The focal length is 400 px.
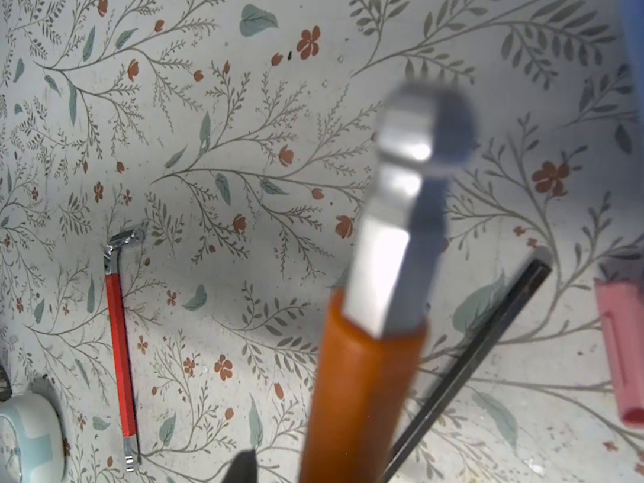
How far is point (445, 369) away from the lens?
0.19 m

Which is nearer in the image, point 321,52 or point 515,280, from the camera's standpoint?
point 515,280

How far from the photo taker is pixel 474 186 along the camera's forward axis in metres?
0.18

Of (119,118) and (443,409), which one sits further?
(119,118)

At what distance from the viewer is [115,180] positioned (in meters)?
0.33

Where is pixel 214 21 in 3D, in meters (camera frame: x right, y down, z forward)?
(-0.074, -0.140, 0.268)

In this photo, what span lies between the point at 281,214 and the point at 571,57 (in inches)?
6.10

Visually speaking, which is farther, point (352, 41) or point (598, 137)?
point (352, 41)

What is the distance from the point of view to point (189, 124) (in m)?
0.28

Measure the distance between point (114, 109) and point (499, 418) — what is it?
1.139 feet

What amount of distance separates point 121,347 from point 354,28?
0.29 m

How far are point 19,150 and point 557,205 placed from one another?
518 millimetres

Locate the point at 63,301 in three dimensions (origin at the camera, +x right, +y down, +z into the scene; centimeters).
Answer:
(-26.2, 5.7, 38.5)

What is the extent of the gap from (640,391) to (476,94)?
4.88 inches

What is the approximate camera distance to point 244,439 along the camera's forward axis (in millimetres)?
261

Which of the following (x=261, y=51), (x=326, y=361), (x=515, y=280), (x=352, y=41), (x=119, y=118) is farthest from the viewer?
(x=119, y=118)

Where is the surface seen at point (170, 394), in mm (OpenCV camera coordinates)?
(-118, 111, 300)

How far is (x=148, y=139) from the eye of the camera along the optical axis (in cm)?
30.8

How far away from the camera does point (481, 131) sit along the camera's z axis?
18.3 centimetres

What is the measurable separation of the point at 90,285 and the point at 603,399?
381 mm

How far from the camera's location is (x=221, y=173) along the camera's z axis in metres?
0.27

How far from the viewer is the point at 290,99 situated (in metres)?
0.24

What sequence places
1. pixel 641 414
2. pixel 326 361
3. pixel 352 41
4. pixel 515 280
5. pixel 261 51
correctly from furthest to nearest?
1. pixel 261 51
2. pixel 352 41
3. pixel 515 280
4. pixel 641 414
5. pixel 326 361
